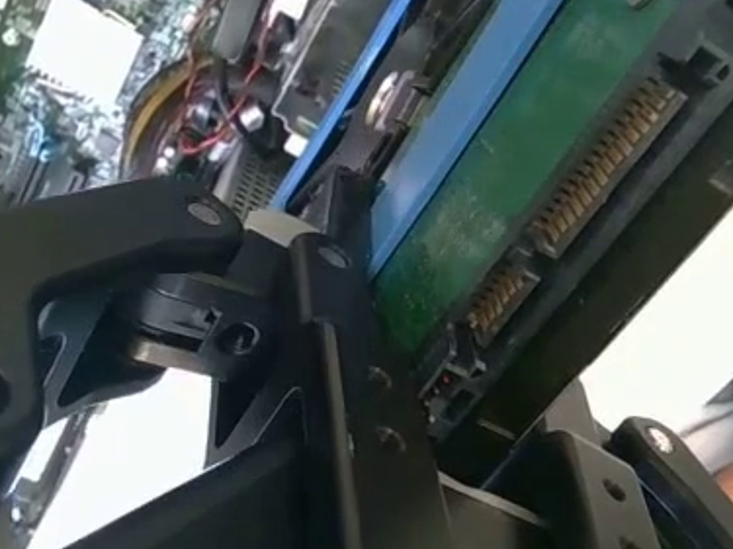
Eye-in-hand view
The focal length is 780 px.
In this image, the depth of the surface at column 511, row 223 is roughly 105 mm.
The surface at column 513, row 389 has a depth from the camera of 109 mm.
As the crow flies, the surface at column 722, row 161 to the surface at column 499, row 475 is 54 mm.
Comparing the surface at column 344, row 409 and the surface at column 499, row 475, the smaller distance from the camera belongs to the surface at column 344, row 409.
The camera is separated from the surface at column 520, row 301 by 104 mm.
